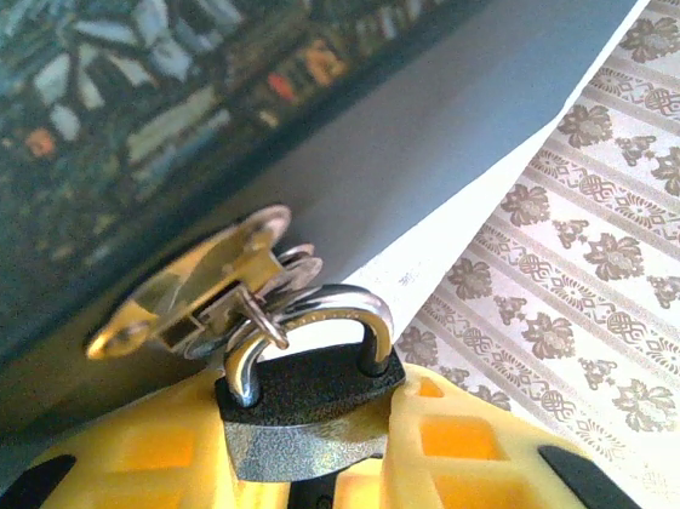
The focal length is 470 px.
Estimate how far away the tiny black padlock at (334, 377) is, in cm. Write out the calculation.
Actual size ≈ 3.1 cm
Opposite edges: (218, 404), (401, 363)
Size in pixels = √((401 − 218)² + (404 − 363)²) = 188 px
Depth = focal length × actual size ÷ size in pixels = 470 × 3.1 ÷ 188 = 7.8 cm
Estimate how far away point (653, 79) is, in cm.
65.2
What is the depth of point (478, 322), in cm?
72.5
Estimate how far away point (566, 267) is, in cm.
67.4
